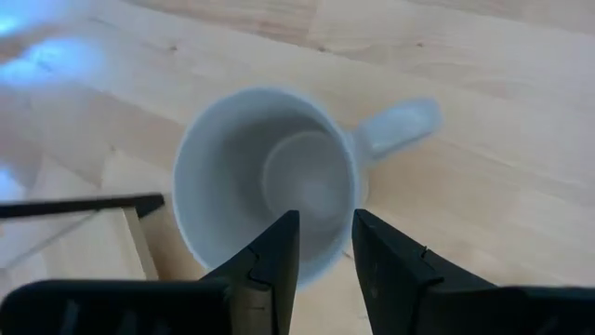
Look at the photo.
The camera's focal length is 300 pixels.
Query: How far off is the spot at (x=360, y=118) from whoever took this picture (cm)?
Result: 22.1
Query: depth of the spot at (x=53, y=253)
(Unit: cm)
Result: 26.6
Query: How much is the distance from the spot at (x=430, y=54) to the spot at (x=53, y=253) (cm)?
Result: 35.2
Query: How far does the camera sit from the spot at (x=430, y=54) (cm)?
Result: 20.6
